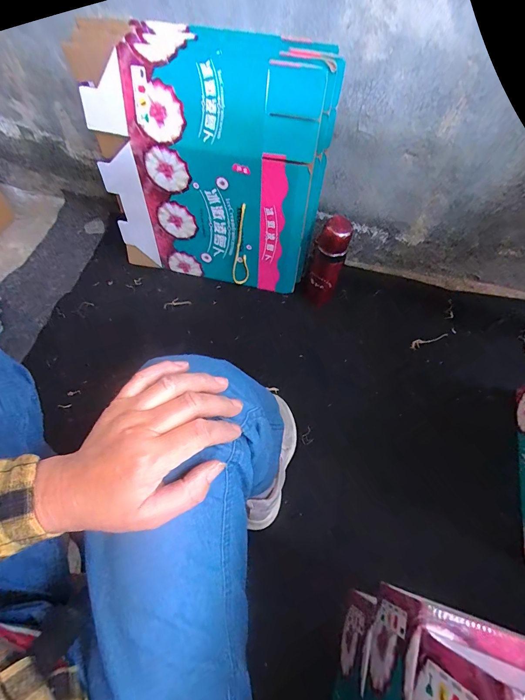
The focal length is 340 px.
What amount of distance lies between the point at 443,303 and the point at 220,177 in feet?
1.89

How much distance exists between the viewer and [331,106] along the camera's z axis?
22.49 inches

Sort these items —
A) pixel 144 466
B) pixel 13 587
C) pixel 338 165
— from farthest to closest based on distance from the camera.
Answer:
pixel 338 165, pixel 13 587, pixel 144 466

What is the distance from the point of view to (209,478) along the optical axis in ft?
0.78

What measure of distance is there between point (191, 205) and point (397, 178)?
17.20 inches

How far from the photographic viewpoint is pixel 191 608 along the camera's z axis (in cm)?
25.1

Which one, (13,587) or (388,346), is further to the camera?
(388,346)

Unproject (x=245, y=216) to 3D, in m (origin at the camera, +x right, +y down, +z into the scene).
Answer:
(-0.037, -0.290, 0.743)

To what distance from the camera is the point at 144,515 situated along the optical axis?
22.1cm

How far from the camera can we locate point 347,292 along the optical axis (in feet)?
2.90

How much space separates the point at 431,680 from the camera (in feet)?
1.01

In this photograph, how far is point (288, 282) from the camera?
0.88 m

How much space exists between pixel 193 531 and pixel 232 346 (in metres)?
0.61

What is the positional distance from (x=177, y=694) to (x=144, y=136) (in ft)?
2.58

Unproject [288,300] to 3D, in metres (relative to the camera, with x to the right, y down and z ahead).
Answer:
(0.069, -0.129, 0.892)

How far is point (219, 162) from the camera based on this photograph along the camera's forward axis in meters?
0.67

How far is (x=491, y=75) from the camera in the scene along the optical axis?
0.52 meters

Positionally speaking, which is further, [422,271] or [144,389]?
[422,271]

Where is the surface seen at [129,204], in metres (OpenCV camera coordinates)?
(-0.338, -0.370, 0.869)

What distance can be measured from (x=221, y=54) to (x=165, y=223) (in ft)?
1.16

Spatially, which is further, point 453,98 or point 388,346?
point 388,346

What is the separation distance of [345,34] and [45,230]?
901 millimetres

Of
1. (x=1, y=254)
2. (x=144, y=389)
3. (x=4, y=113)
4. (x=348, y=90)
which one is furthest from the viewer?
(x=1, y=254)
